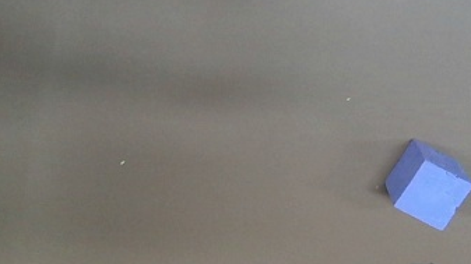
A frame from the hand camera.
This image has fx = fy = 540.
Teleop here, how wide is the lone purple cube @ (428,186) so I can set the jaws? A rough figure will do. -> 8 cm
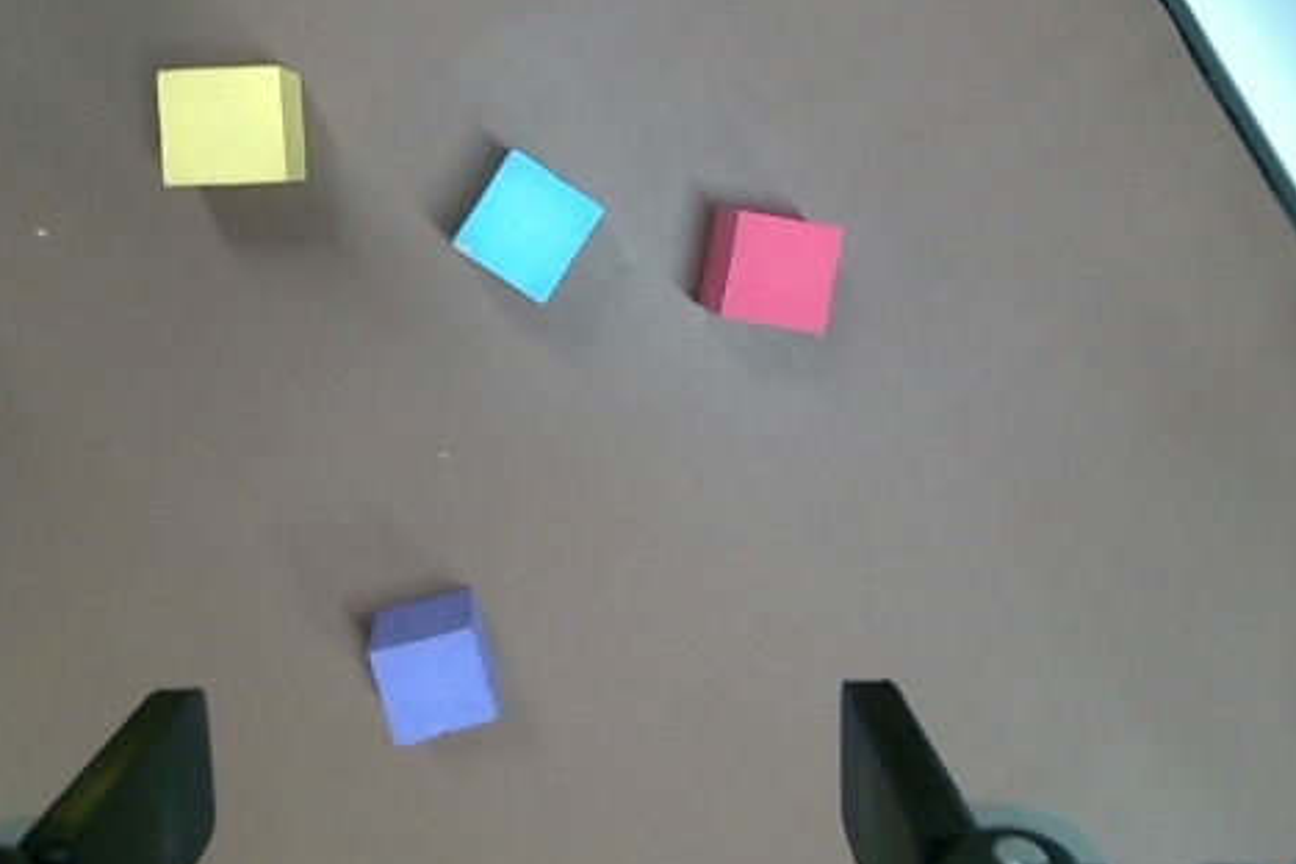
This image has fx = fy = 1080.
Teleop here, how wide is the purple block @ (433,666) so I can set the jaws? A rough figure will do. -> 6 cm
